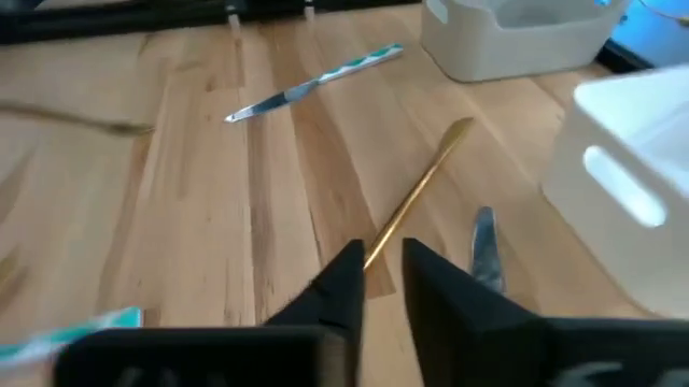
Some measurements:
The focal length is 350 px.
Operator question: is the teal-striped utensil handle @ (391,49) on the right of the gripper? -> Yes
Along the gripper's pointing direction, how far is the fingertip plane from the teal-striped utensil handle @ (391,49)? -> Around 0.370 metres to go.
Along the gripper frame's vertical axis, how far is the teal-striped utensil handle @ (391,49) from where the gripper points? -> It's 0.071 metres up.
